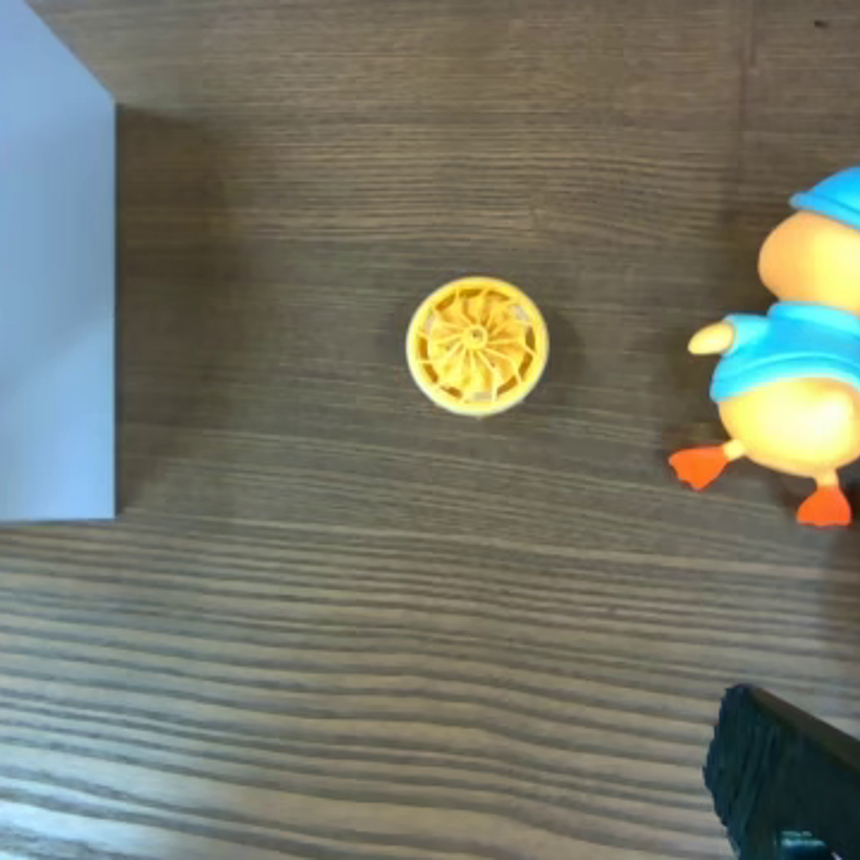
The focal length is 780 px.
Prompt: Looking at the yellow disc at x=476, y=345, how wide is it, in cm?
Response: 5.0

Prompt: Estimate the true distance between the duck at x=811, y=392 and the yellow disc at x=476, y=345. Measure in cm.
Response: 10.9

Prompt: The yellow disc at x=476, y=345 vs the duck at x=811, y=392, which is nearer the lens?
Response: duck

